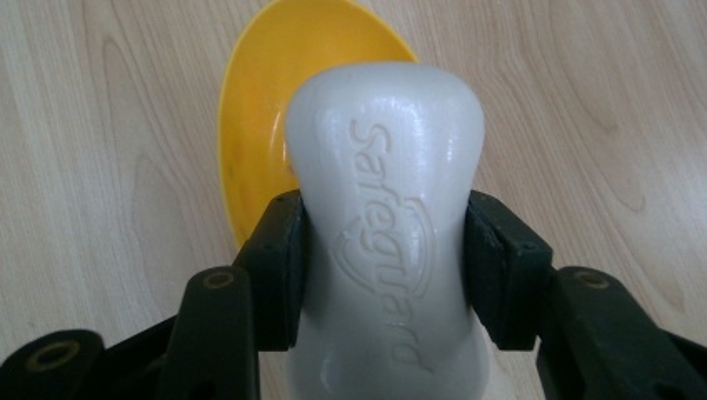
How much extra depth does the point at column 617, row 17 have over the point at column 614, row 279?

~4.8 in

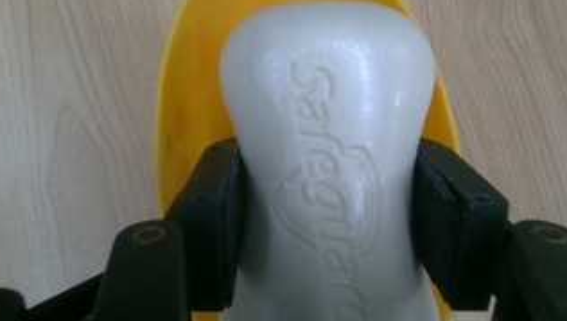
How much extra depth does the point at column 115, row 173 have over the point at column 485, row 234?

~3.1 in

